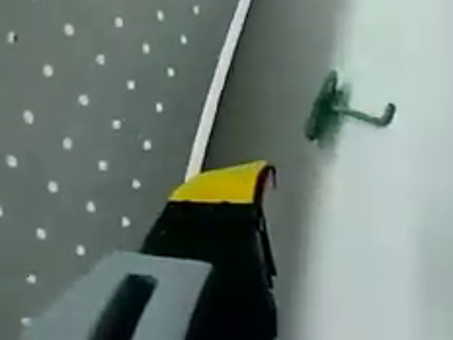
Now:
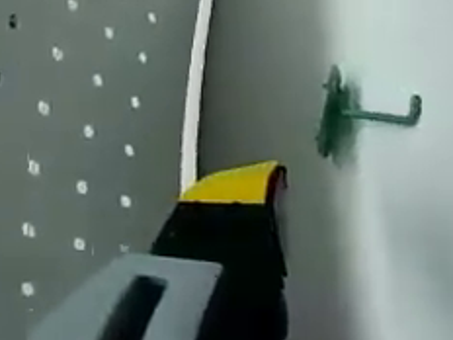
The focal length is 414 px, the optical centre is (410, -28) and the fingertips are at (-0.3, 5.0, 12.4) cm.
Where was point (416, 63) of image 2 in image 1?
[401, 77]
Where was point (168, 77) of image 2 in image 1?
[190, 89]
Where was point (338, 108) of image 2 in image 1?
[329, 103]
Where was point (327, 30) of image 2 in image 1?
[335, 44]
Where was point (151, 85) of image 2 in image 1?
[173, 93]
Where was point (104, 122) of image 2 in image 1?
[131, 113]
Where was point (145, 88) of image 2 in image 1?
[167, 95]
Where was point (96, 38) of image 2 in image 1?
[137, 44]
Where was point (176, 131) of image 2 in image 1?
[192, 130]
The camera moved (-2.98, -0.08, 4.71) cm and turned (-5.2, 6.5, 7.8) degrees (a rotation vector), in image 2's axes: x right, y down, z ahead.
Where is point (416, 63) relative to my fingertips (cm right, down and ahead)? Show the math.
Same point in image 1: (401, 77)
Lens distortion: small
Without the rotation = (401, 77) rotated by (5.2, -6.5, -7.8) degrees = (366, 42)
Disparity in x = 366 − 416 = -50 px
Pixels from centre = 366 − 410 = -44 px
Depth = (focal length × move right − pixels from centre × move ahead) / disparity = (414 × (-2.98) − (-44) × 4.71) / (-50) = (-1233.72 − (-207.24)) / (-50) = -1026.48 / (-50) = 20.5 cm
Right of the camera = (x − centre x) × depth / focal length = (416 − 410) × 20.5 / 414 = 0.3 cm
Down from the camera = (y − centre y) × depth / focal length = (63 − (-28)) × 20.5 / 414 = 4.5 cm
From the fingertips = (right, down, depth) − fingertips = (0.3, 4.5, 20.5) − (-0.3, 5.0, 12.4) = (0.6, -0.5, 8.1) cm
Between the fingers? no
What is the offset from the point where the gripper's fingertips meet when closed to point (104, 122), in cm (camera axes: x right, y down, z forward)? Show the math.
Same point in image 1: (131, 113)
Lens distortion: too large to triangulate
Depth by eye ≈ 14.1 cm
Right of the camera ≈ -13.9 cm
Down from the camera ≈ 6.8 cm
From the fingertips = (right, down, depth) − fingertips = (-13.9, 6.8, 14.1) − (-0.3, 5.0, 12.4) = (-13.6, 1.8, 1.7) cm
Between the fingers? no
